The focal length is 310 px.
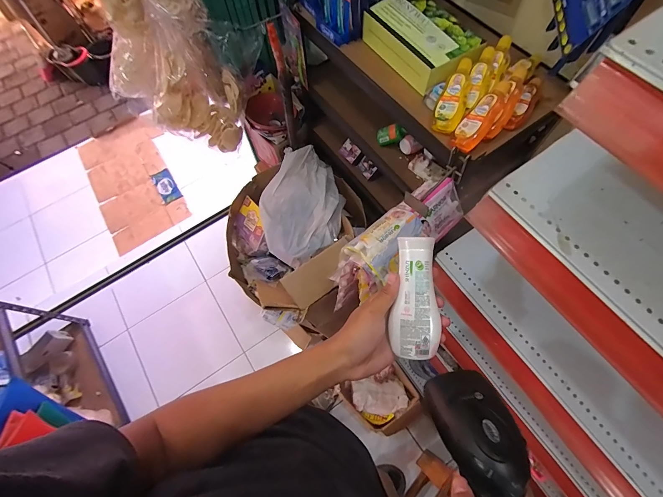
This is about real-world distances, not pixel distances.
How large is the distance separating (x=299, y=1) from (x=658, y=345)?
2.884 ft

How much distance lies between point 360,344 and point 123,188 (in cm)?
224.0

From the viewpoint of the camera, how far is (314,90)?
92.7 centimetres

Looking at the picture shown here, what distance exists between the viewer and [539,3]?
59.1 centimetres

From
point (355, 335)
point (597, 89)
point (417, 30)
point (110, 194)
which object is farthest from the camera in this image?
point (110, 194)

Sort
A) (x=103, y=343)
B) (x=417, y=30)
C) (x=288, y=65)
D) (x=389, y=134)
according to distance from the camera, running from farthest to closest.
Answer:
1. (x=103, y=343)
2. (x=288, y=65)
3. (x=389, y=134)
4. (x=417, y=30)

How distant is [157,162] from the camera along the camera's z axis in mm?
2081

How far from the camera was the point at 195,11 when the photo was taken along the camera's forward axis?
80.1 cm

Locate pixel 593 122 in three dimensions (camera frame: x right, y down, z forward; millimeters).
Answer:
(194, -94, 229)

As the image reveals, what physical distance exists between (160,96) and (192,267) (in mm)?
883

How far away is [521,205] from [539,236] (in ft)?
0.137

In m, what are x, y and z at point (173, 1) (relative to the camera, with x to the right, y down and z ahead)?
(-0.344, -0.539, 0.673)

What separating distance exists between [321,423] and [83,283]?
1.630 m

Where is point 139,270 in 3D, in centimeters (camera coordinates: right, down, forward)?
(-98.4, 11.1, 158.7)

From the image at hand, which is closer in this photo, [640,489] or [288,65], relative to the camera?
[640,489]

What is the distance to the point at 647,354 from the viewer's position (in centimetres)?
31.1

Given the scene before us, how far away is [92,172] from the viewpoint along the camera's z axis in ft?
6.645

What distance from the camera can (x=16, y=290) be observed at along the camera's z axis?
1.781 m

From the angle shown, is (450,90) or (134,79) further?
(134,79)

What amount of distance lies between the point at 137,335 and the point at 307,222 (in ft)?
3.613

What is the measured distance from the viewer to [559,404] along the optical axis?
1.669 ft

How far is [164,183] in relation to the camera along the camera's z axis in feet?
6.586

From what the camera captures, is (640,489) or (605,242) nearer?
(605,242)
